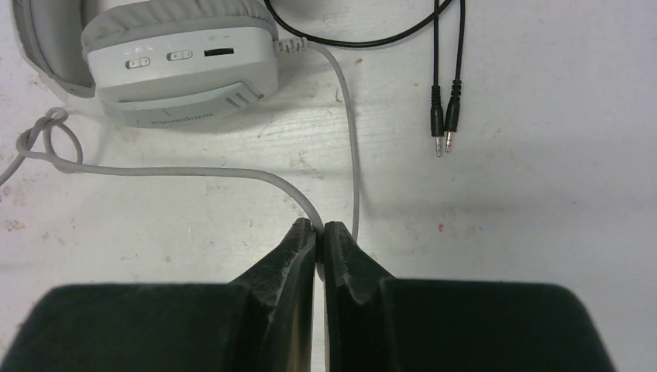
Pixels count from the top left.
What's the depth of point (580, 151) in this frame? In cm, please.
~21.7 centimeters

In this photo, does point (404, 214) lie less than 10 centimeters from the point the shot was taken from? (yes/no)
no

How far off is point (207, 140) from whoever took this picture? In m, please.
~0.263 meters

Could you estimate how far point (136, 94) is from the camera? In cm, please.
~17.6 centimeters

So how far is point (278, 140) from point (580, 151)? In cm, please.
~20.5 centimeters

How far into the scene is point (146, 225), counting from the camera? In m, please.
~0.281 meters

